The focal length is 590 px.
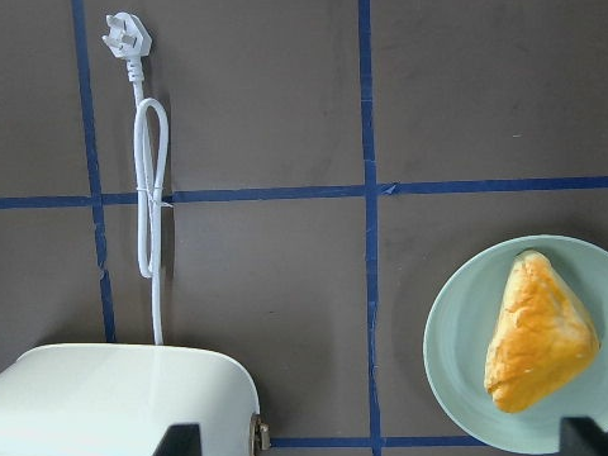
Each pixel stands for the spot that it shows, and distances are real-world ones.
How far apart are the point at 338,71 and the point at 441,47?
0.088 metres

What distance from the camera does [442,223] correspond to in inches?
20.01

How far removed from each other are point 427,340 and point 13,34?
1.465ft

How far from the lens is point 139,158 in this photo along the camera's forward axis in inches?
20.15

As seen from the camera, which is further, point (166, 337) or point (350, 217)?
point (166, 337)

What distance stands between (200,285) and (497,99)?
30.9 centimetres

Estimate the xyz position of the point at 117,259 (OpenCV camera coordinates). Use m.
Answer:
(-0.171, 0.028, 0.547)

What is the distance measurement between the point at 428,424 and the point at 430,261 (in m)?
0.157

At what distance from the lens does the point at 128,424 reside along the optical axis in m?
0.406

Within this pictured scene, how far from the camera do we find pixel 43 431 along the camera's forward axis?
1.347 feet

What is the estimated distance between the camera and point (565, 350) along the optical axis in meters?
0.467

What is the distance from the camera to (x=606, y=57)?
1.534ft

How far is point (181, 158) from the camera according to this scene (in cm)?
52.2

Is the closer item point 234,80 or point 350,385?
point 234,80

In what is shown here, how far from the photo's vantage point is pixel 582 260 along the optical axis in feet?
1.593

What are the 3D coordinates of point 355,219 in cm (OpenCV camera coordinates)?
(4.5, -0.7, 51.6)

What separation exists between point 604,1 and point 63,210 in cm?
49.9

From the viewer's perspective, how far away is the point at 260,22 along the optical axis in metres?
0.492

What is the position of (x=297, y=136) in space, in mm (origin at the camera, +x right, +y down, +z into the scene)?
(-6, -80, 507)

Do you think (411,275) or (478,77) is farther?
(411,275)

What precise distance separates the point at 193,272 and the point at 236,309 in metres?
0.052
